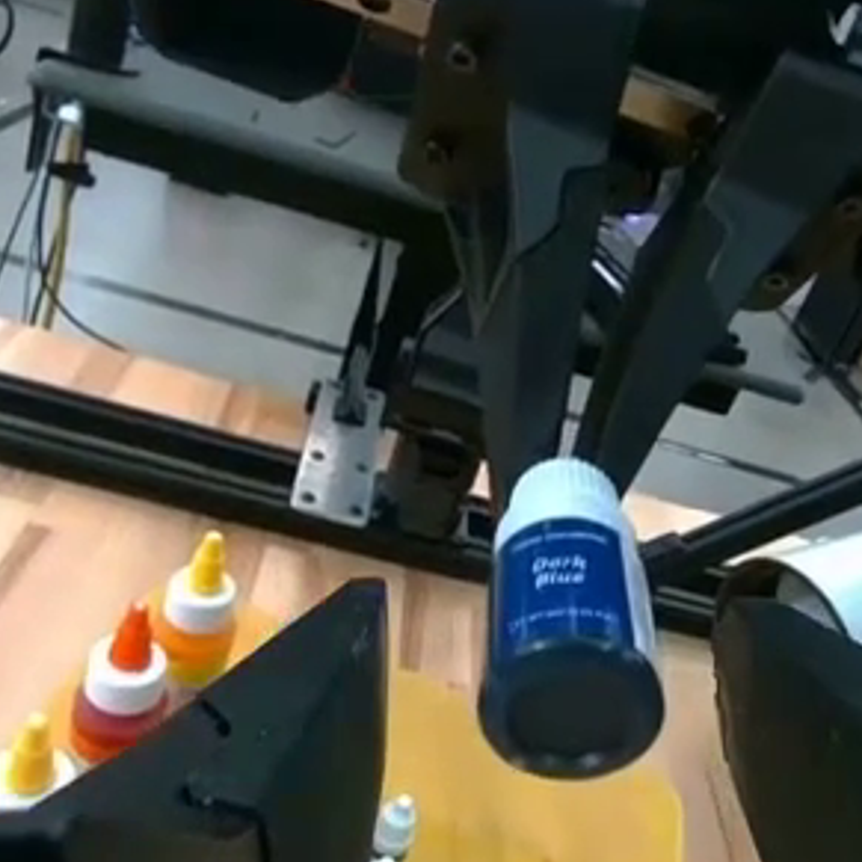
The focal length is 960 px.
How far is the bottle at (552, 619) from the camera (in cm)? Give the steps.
Actual size ≈ 1.6 cm
Edges: (493, 619), (650, 619)
Size in pixels = 650 - 493 = 157 px
Distance from the camera = focal length · actual size / size in pixels = 960 · 1.6 / 157 = 9.8 cm
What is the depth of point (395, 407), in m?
0.562
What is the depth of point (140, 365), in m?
0.707
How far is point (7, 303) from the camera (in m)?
2.501
